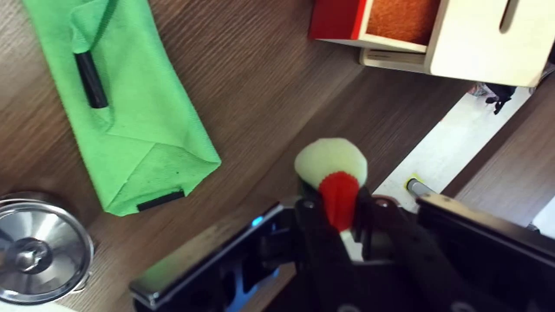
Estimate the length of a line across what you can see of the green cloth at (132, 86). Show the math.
Physical span ≈ 10.0 cm
Opposite edges: (66, 113), (174, 70)
Apparent span = √((174 − 66)² + (113 − 70)²) = 116 px
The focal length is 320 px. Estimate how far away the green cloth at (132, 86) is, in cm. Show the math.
Distance from the camera = focal length × physical span ÷ apparent span = 320 × 10.0 ÷ 116 = 27.6 cm
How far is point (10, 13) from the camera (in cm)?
24.7
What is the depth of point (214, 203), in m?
0.372
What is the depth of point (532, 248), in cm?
10.0
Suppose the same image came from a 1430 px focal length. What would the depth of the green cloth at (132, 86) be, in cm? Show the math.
Distance from the camera = focal length × physical span ÷ apparent span = 1430 × 10.0 ÷ 116 = 123.3 cm
